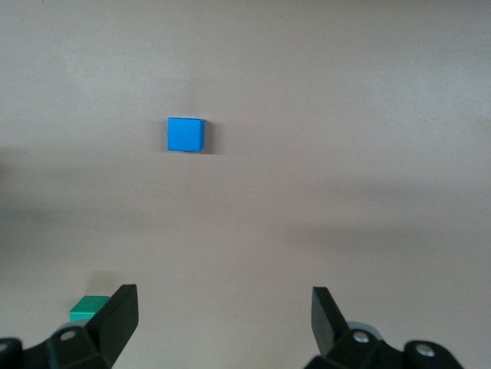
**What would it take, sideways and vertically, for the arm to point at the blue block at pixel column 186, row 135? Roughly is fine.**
left 78 mm, up 101 mm

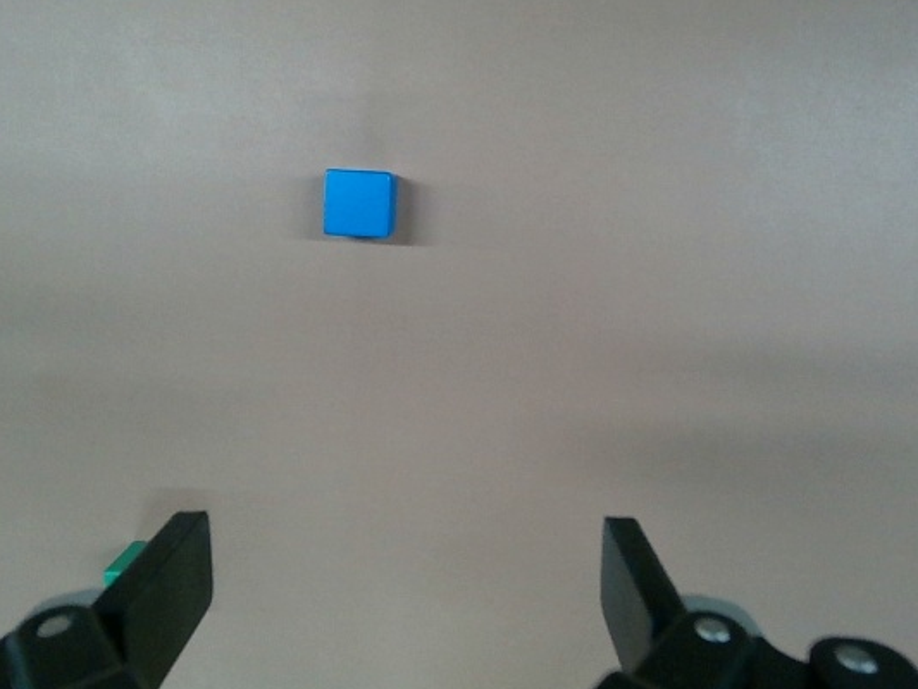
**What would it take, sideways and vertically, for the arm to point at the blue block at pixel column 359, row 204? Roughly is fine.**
left 58 mm, up 85 mm

